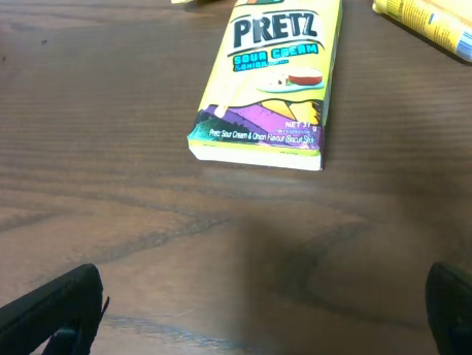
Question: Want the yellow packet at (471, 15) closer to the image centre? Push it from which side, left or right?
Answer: Right.

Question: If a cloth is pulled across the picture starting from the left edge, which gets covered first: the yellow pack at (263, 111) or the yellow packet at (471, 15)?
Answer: The yellow pack.

